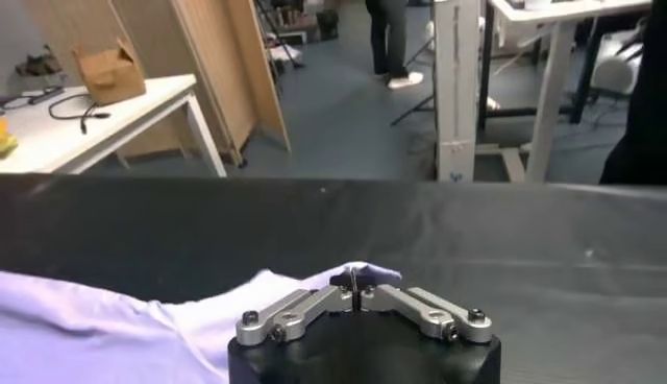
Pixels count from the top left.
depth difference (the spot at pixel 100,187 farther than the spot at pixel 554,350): 39.5 cm.
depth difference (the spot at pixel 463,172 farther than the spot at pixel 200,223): 76.1 cm.
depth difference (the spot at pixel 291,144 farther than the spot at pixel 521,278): 205.4 cm.
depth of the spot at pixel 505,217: 39.3 cm.
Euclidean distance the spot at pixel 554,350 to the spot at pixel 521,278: 7.2 cm.
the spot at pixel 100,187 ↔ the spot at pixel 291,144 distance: 175.9 cm.
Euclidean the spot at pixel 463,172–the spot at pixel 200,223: 101.8 cm.
